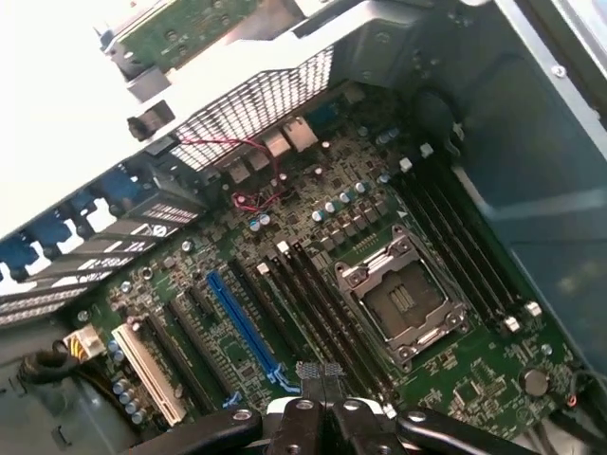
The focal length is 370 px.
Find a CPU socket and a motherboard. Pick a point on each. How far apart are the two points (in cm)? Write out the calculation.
CPU socket: at (399, 293), depth ≈ 30.2 cm
Motherboard: at (334, 258), depth ≈ 30.3 cm
Offset across the image ≈ 6.0 cm
Depth offset = 30.3 - 30.2 = 0.1 cm
Distance = √(offset across the image² + depth offset²) = √(6.0² + 0.1²) = 6.0 cm
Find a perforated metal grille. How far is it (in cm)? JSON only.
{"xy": [268, 97], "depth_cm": 22.4}
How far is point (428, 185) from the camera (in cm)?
30.4
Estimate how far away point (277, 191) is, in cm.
30.5
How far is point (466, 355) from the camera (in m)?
0.300
